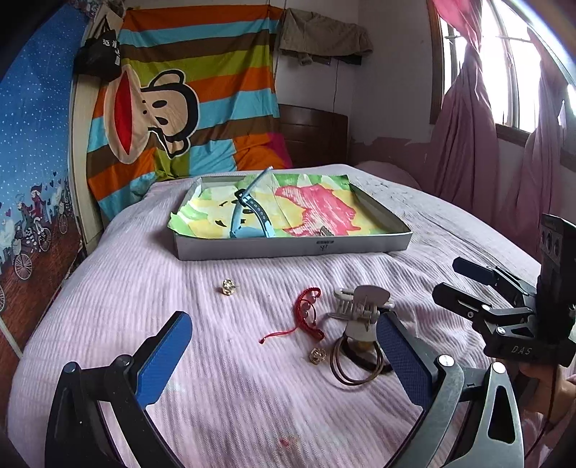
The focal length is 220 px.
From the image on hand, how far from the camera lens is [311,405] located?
12.2 centimetres

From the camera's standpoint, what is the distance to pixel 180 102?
1.11m

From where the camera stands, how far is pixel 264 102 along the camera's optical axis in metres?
1.31

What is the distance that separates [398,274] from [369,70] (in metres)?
1.94

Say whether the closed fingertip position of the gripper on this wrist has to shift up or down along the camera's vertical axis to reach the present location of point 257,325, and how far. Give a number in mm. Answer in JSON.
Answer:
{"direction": "down", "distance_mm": 29}

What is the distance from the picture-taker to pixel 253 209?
253 millimetres

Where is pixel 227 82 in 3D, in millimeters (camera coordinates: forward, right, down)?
(1177, -397, -1172)

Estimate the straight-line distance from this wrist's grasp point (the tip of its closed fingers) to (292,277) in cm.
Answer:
10.9

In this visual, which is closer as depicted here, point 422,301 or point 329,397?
point 329,397

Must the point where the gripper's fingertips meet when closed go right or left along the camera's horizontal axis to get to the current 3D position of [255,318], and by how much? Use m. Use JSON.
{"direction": "left", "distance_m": 0.026}

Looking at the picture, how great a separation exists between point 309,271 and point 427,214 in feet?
1.16

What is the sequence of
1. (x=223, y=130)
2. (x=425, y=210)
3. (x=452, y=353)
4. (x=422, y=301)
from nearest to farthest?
(x=452, y=353) < (x=422, y=301) < (x=425, y=210) < (x=223, y=130)

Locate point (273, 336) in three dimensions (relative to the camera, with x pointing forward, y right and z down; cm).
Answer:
(17.7, -1.0, 7.2)

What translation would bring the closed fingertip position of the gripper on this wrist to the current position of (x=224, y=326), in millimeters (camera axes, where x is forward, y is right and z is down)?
(40, -49, 27)

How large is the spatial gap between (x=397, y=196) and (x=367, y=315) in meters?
0.42

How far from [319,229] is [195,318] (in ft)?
0.78

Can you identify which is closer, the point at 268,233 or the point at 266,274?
the point at 266,274

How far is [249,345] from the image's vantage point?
16.1cm

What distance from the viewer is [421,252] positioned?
0.31 metres

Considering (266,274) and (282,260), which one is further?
(282,260)

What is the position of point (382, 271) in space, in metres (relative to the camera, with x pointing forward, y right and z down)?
(0.265, 0.125, 0.027)

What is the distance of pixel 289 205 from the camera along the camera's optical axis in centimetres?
42.1

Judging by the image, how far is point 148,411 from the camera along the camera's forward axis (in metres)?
0.09

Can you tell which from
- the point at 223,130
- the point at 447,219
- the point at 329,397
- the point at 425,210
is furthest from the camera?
the point at 223,130

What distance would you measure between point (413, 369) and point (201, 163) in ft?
4.29

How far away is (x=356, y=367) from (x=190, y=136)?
1459 millimetres

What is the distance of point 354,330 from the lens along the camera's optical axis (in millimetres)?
176
